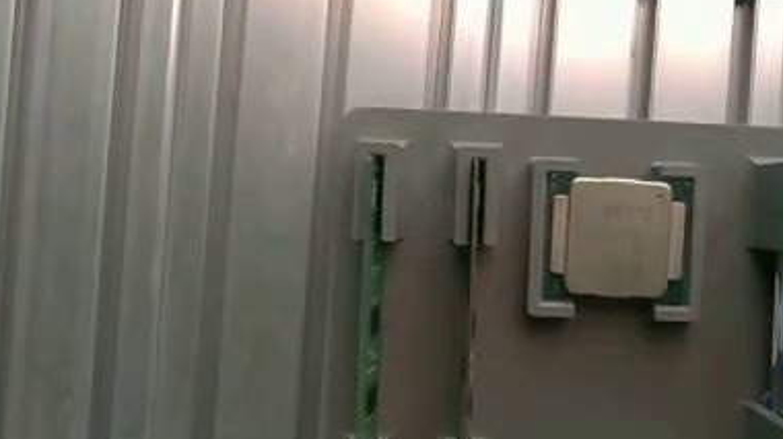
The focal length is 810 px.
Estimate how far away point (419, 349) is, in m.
0.306
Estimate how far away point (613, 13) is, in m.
0.319
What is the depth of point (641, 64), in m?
0.322
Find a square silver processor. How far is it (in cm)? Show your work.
Position in the image: (619, 219)
Edges: (619, 180), (619, 297)
Span in pixels = 297 - 180 = 117 px
Actual span: about 4.3 cm
Depth = focal length * actual span / span in pixels = 810 * 4.3 / 117 = 29.8 cm
